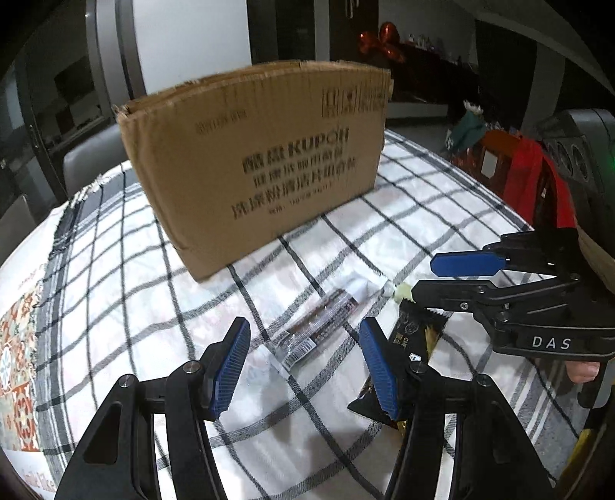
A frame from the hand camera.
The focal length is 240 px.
1. distance from camera to the spot at (413,382) (cm)? Answer in JSON.
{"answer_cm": 6.9}
2. Tell me the distance from the viewpoint to the spot at (243,185). (in cm) Answer in JSON.
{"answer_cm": 16.1}
3. What is the distance between the spot at (306,157) and the spot at (243,185), measured point to point (cm)? Answer in JSON.
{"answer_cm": 5.7}
4. Distance of the spot at (227,402) from the lens (cm)? Answer in JSON.
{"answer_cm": 7.5}
